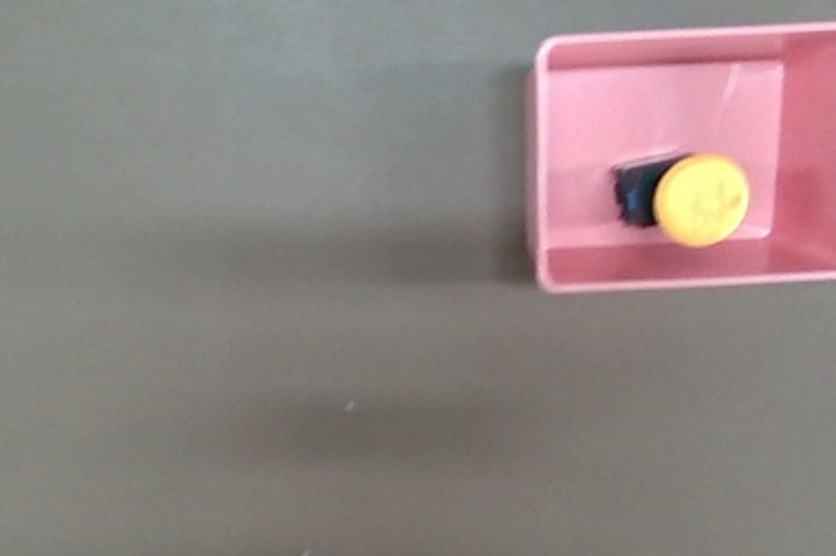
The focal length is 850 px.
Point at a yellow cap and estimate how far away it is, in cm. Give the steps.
Pixel: (700, 196)
Opposite edges: (654, 201), (749, 201)
Apparent span = 749 - 654 = 95 px
Real span ~ 4.0 cm
Distance = focal length * real span / apparent span = 850 * 4.0 / 95 = 35.8 cm
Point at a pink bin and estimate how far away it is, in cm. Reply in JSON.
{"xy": [773, 97], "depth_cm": 42.7}
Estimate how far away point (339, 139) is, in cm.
43.3
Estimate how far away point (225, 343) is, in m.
0.46
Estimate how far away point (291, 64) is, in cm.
42.4
